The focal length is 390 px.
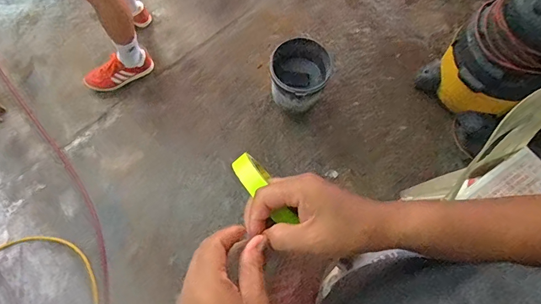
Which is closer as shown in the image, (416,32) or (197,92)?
(197,92)

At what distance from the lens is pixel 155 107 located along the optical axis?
5.476 ft

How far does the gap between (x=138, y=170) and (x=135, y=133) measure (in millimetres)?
192

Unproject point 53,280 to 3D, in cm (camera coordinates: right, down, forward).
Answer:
(-80.3, 47.6, 141.3)

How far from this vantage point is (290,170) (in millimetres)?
1618

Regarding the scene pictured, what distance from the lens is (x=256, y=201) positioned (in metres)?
0.354

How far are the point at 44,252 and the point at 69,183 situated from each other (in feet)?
0.889

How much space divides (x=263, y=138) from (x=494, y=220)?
128.4cm

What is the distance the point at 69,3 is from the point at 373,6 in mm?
1450

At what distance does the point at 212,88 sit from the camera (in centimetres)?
164.8

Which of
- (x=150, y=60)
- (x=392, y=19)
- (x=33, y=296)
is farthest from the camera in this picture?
(x=392, y=19)

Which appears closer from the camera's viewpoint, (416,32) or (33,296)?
(33,296)

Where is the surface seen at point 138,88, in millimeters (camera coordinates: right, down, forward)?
(-578, -280, 1661)

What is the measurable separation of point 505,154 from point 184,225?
3.761ft

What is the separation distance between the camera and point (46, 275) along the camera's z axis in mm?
1416

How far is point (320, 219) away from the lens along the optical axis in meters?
0.337

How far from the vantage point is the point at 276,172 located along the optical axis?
162.5 cm

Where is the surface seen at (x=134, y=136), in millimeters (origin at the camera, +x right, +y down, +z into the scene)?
(-595, -68, 1665)

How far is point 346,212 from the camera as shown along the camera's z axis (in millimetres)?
344

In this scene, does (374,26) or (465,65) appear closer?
(465,65)

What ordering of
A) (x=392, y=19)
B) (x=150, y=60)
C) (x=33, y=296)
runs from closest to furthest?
(x=33, y=296)
(x=150, y=60)
(x=392, y=19)

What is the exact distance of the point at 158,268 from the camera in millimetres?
1486

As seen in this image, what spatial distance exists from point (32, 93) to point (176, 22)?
28.28 inches
